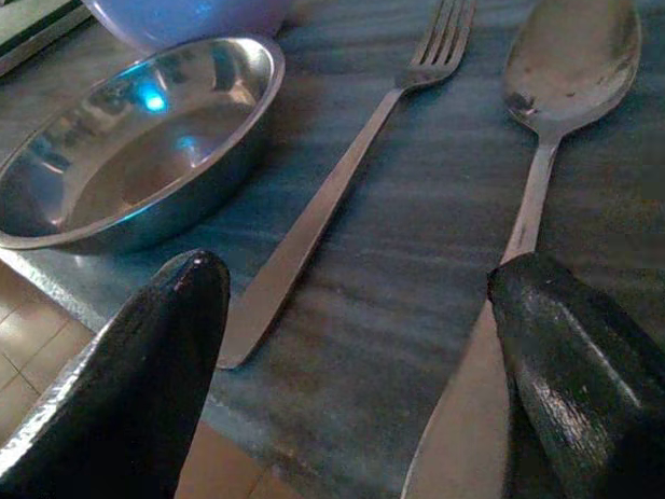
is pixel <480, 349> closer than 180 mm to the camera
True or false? true
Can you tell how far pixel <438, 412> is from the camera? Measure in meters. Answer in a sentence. Looking through the camera, pixel <438, 412> is about 0.096 m away.
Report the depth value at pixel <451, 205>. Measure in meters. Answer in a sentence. Measured from the camera, pixel <451, 205> is 0.143 m away.
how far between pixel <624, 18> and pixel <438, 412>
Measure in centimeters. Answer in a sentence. The Euclidean distance from pixel <624, 18> to pixel <438, 412> measures 13.9 cm.
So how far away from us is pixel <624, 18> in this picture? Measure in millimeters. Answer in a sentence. In this image, the depth of pixel <624, 18> is roughly 141 mm.
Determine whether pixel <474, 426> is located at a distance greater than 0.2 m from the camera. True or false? false
